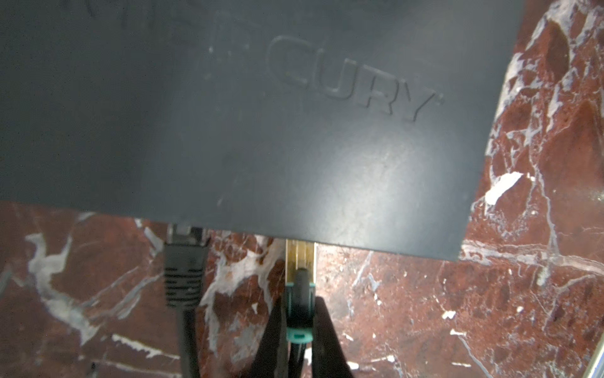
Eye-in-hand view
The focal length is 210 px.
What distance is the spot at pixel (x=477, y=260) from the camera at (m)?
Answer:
0.122m
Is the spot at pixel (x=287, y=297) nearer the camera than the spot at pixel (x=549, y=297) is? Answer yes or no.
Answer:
Yes
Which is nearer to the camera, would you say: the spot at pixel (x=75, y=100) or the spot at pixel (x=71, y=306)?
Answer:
The spot at pixel (x=75, y=100)
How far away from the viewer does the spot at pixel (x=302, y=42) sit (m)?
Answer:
0.066m
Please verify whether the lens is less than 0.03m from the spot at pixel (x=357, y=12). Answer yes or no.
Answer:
No
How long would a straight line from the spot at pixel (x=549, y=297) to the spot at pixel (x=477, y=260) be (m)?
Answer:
0.072m
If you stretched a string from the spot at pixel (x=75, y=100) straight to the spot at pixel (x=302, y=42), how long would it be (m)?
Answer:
0.063m
